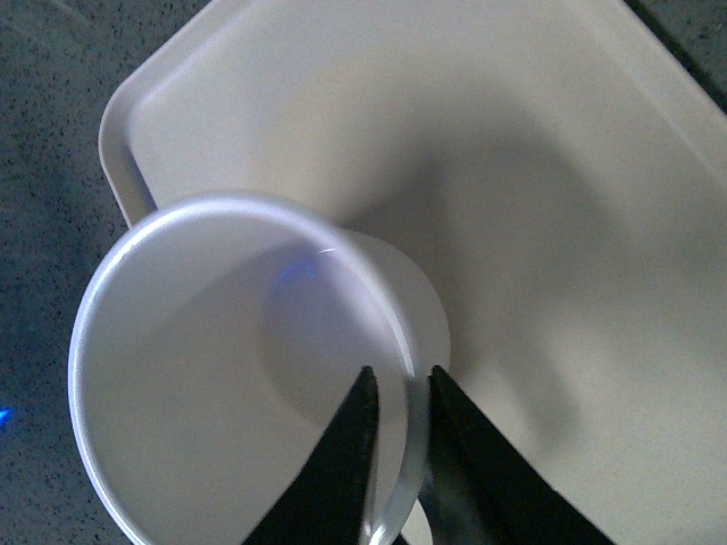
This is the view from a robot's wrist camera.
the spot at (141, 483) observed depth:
11.6 centimeters
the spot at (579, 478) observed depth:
15.7 centimeters
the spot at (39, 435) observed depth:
23.4 centimeters
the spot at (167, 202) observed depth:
21.6 centimeters
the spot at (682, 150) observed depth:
15.4 centimeters
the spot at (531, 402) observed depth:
16.3 centimeters
